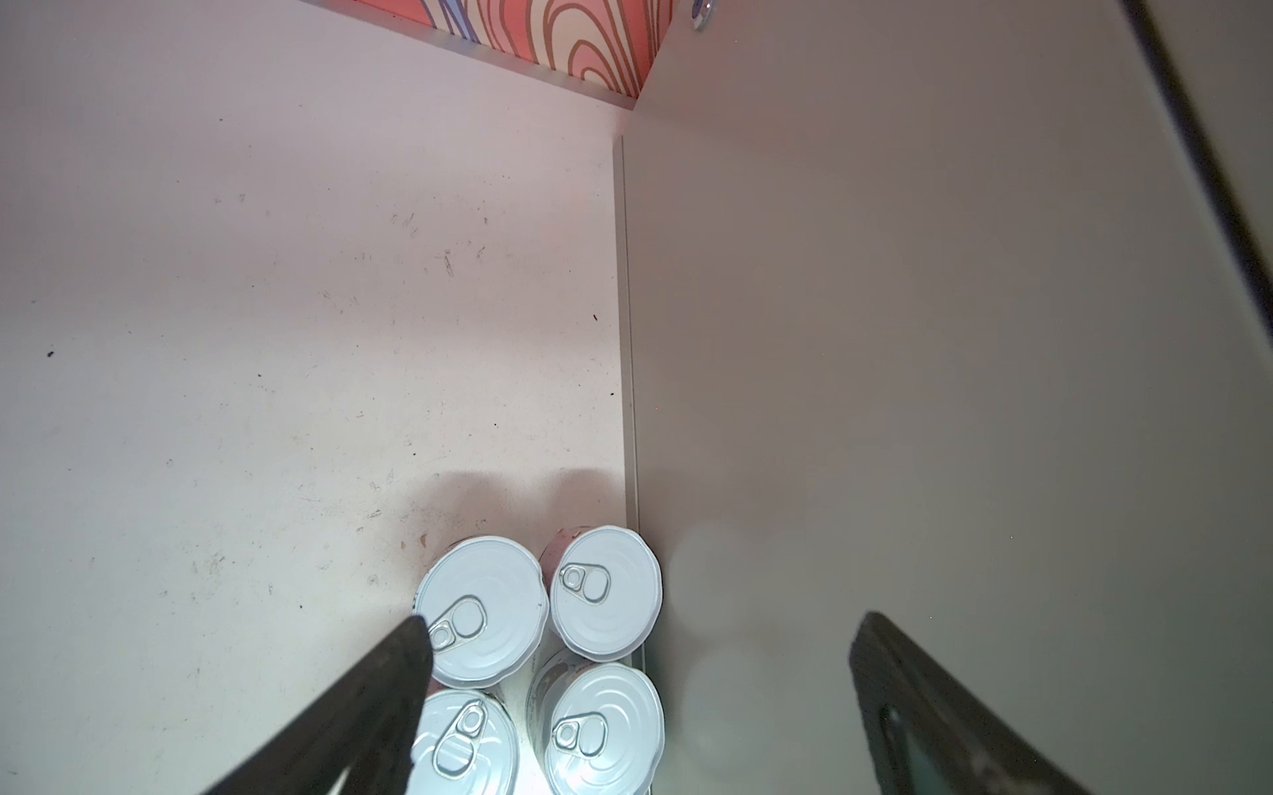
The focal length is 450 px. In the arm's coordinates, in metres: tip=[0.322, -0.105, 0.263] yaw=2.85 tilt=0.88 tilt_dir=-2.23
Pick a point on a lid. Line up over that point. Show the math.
Lid: pixel (479, 597)
Spot straight below the gripper: (506, 592)
Error right in the image ≈ -0.014 m
Error up in the image ≈ -0.002 m
Image right, in the arm's axes = (cos(yaw), sin(yaw)) = (cos(2.85), sin(2.85)) = (-0.958, 0.287)
Image up, in the arm's axes = (-sin(yaw), cos(yaw)) = (-0.287, -0.958)
Move = error right * image right + error up * image up = -0.014 * (-0.958, 0.287) + (-0.002) * (-0.287, -0.958) = (0.014, -0.002) m
Goal = tip + move = (0.322, -0.105) + (0.014, -0.002) = (0.336, -0.107) m
Distance to move = sqrt(0.014^2 + (-0.002)^2) = 0.014 m
Lined up before moving (within 0.02 m)? 0.014 < 0.02, so yes
